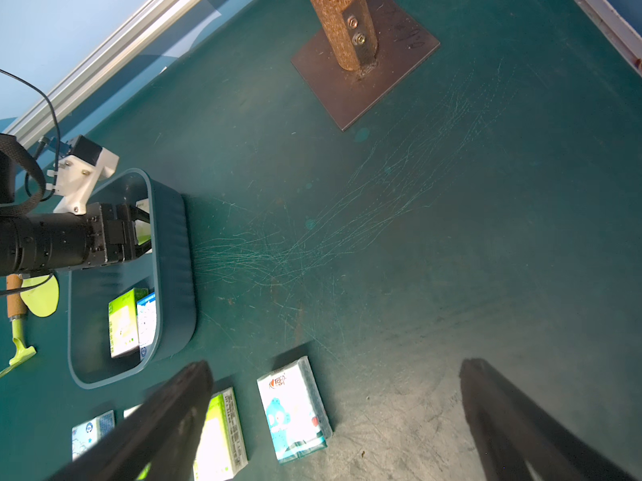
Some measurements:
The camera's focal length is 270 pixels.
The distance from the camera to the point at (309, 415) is 268 mm.
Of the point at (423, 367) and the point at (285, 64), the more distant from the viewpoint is the point at (285, 64).
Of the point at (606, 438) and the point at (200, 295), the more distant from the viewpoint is the point at (200, 295).
